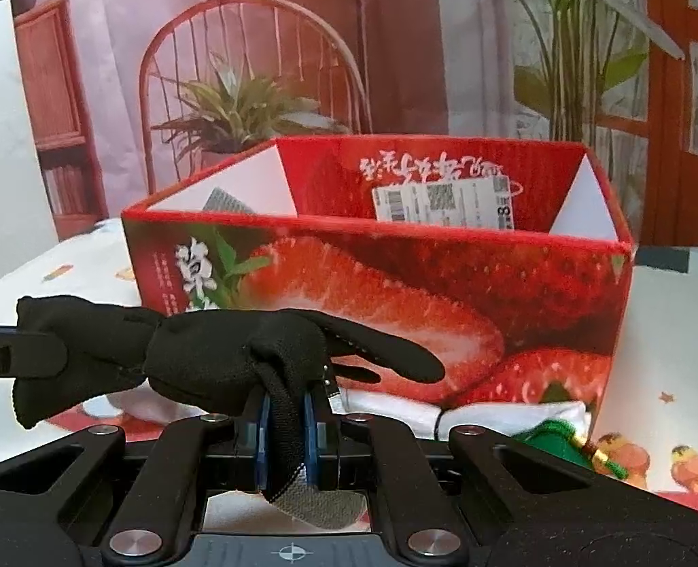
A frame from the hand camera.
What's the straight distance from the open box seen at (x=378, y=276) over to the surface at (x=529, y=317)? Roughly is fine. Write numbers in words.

eight centimetres

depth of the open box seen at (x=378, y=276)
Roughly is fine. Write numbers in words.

twenty-six centimetres

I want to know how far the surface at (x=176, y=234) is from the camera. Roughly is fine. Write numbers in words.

thirty centimetres

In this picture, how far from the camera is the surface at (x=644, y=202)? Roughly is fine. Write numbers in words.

sixty centimetres

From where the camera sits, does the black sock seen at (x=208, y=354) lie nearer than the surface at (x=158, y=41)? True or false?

true

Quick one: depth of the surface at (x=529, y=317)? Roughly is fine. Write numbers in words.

twenty-four centimetres

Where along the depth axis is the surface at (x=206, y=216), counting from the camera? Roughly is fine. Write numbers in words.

twenty-eight centimetres

